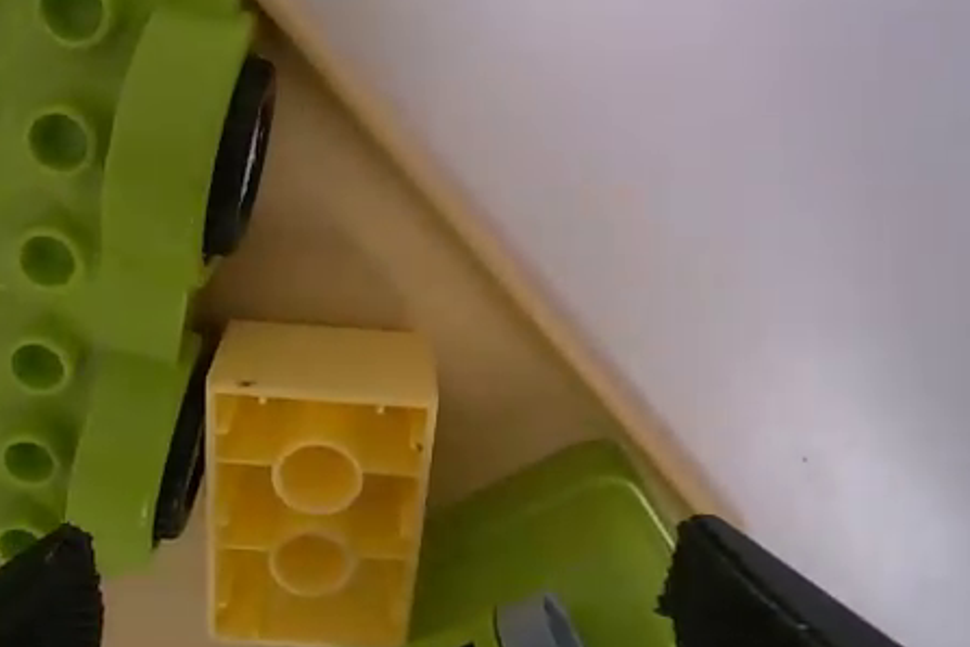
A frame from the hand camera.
Operator: What's the approach-axis offset to the yellow block near (317, 480) from the fingertips, in millimeters?
Robot: About 28 millimetres.
Operator: side-to-side offset of the yellow block near (317, 480) from fingertips
Measure in millimeters.
Robot: Left 10 millimetres.
